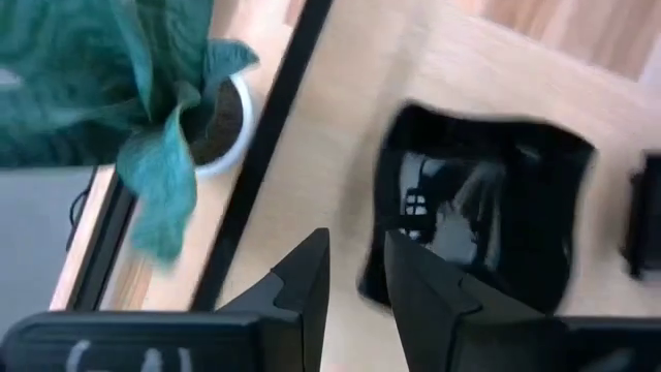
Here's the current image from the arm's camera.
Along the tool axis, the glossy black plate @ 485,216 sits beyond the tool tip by 1.7 in.
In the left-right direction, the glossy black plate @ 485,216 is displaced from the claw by 2.4 in right.
